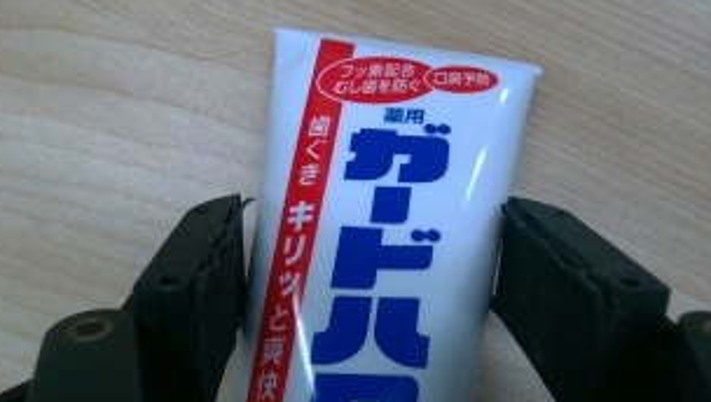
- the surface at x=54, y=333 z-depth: 6.1 cm
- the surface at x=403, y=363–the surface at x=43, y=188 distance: 9.3 cm
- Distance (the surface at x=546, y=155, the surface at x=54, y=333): 10.8 cm
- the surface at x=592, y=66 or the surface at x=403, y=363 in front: the surface at x=403, y=363
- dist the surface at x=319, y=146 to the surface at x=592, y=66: 7.7 cm
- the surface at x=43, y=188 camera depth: 11.6 cm
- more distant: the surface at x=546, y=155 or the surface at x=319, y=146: the surface at x=546, y=155
